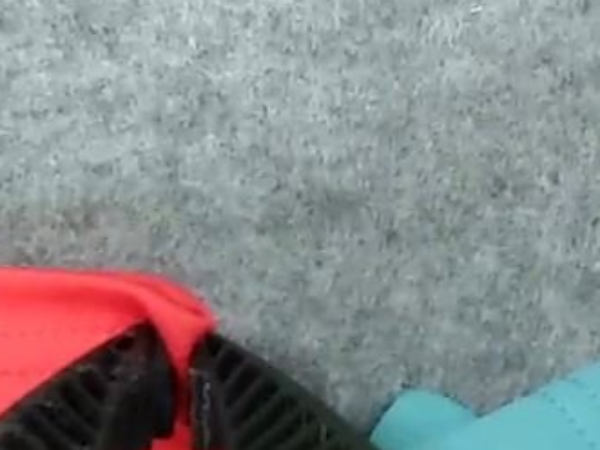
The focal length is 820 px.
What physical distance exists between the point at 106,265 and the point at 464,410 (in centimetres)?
7.5

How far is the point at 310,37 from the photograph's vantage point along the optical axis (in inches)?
6.40

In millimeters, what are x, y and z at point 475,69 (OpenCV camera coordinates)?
(34, -30, 167)

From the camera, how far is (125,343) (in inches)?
5.21

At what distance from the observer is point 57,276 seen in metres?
0.140

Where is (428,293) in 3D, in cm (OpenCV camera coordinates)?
(2.5, 1.3, 16.3)

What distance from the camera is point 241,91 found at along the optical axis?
0.161 m

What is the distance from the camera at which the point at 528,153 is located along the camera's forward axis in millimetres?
168

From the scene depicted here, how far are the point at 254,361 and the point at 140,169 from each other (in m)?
0.052

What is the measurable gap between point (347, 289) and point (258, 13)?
57mm

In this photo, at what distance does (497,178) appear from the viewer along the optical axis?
0.546 feet

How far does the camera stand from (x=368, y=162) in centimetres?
16.3

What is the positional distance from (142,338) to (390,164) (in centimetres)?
6.2

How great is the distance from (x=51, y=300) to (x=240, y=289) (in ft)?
0.120

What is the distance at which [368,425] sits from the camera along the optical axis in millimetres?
161

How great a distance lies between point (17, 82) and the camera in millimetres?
156

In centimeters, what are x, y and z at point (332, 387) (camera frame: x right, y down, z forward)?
(0.6, 3.1, 16.0)

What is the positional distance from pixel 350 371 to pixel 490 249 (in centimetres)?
3.7
